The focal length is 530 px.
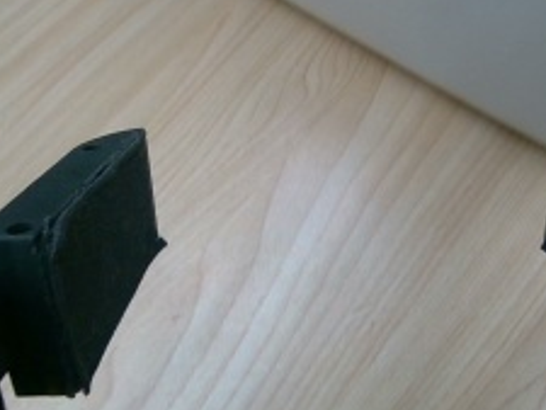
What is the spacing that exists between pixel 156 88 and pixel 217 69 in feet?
0.11

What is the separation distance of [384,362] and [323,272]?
0.04 m

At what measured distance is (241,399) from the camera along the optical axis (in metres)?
0.20

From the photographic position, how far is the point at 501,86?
192mm

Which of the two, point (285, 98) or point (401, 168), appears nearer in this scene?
point (401, 168)

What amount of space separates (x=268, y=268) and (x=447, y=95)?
0.363 ft

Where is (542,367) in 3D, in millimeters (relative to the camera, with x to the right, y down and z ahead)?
(91, 55, 172)

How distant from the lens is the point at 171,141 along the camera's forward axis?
263 mm

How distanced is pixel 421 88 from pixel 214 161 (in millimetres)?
102

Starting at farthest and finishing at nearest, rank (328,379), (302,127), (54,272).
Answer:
(302,127) → (328,379) → (54,272)

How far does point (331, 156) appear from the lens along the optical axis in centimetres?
23.3

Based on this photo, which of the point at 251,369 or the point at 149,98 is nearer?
the point at 251,369

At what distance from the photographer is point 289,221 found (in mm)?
224

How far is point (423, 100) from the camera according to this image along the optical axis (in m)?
0.23

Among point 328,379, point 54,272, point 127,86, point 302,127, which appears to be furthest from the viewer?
point 127,86

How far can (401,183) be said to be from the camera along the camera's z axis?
8.55 inches

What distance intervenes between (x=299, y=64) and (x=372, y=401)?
0.531ft

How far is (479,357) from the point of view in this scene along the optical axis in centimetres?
17.9

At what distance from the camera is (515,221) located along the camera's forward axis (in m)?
0.20

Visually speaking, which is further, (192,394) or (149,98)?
(149,98)

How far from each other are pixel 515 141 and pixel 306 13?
5.17 inches

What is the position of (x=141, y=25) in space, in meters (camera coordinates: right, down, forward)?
(-0.076, -0.106, 0.312)

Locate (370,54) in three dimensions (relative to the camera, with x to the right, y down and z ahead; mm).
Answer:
(48, -74, 253)
